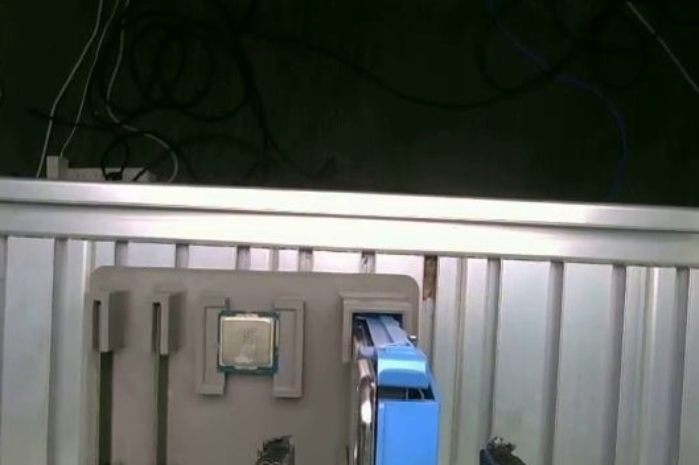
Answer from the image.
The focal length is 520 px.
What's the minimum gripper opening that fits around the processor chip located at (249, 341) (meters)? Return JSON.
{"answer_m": 0.035}
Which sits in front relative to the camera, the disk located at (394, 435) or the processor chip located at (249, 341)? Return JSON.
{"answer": "disk"}
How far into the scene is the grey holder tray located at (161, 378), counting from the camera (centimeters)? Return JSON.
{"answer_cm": 32.1}
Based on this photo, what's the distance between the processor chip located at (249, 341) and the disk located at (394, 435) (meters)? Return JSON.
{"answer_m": 0.158}
